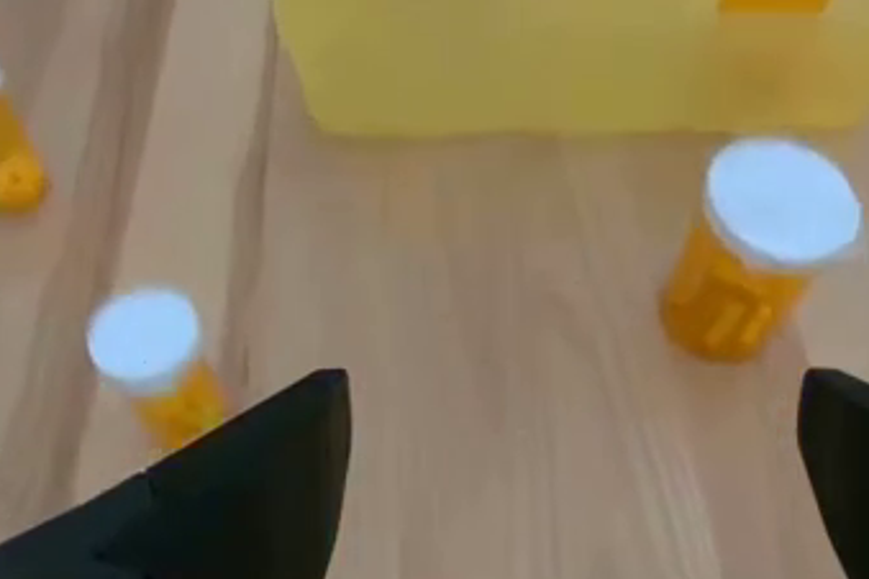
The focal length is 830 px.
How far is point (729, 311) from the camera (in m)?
0.26
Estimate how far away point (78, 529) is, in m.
0.06
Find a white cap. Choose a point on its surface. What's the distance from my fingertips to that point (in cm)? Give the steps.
Where the fingertips would meet: pixel (574, 400), depth ~ 10.9 cm
White cap: pixel (783, 203), depth ~ 23.6 cm
Ahead = object depth - fingertip depth = 23.6 - 10.9 = 12.7 cm
Right of the fingertips ~ 7.2 cm
Down from the fingertips ~ -3.4 cm
Distance = sqrt(ahead**2 + right**2 + down**2) = sqrt(12.7**2 + 7.2**2 + (-3.4)**2) = 15.0 cm
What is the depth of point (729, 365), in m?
0.28
